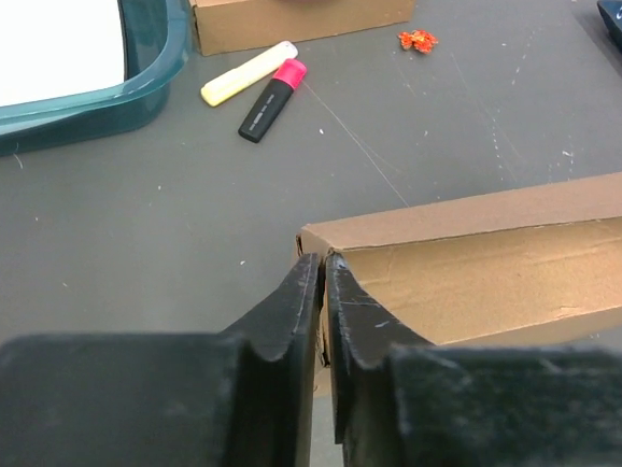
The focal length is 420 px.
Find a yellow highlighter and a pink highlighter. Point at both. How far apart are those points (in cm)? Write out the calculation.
Yellow highlighter: at (235, 80), depth: about 43.3 cm
Pink highlighter: at (287, 79), depth: about 44.0 cm
Difference in the image plane: about 5.4 cm
Depth difference = 44.0 - 43.3 = 0.7 cm
Distance = sqrt(difference in the image plane^2 + depth difference^2) = sqrt(5.4^2 + 0.7^2) = 5.4 cm
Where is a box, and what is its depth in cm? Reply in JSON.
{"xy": [235, 19], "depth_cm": 43.3}
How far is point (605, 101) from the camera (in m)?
0.503
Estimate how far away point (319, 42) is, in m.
0.490
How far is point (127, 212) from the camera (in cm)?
37.5
